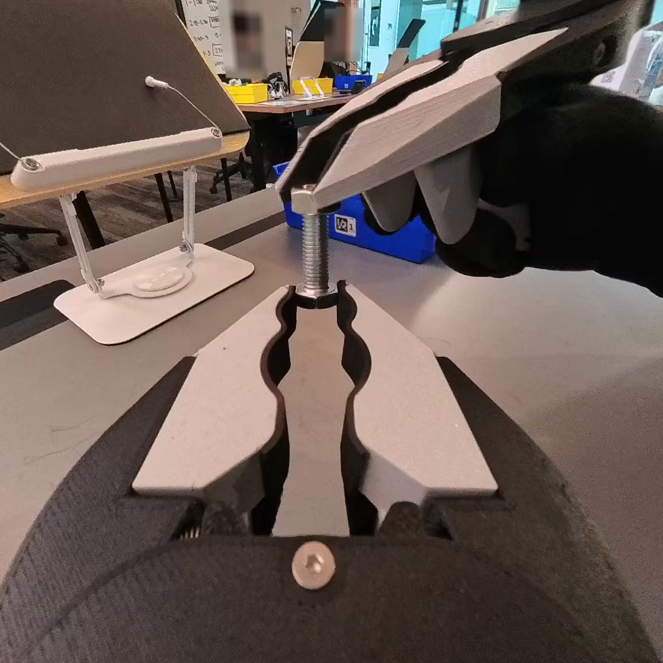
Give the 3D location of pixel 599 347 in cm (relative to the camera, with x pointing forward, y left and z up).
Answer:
(36.5, -26.7, -1.6)

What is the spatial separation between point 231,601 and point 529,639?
3.8 centimetres

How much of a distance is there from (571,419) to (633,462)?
0.044 m

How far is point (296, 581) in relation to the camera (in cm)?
4.9

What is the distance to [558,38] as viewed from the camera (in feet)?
0.367

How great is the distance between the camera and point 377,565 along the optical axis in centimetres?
5.0

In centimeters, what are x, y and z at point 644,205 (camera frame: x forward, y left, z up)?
(17.4, -14.9, 6.1)

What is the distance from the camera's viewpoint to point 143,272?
0.469 m

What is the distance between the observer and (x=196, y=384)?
0.277ft

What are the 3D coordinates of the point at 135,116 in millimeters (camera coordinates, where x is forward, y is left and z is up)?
(355, 212, 230)

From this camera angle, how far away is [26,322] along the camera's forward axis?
15.73 inches

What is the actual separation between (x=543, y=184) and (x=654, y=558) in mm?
227

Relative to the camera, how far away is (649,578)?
0.208m

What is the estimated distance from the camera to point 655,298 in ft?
1.426

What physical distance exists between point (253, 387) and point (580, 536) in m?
0.067

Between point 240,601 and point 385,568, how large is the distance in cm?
2.0

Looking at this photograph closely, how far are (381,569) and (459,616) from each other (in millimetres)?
10

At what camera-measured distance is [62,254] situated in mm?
2138
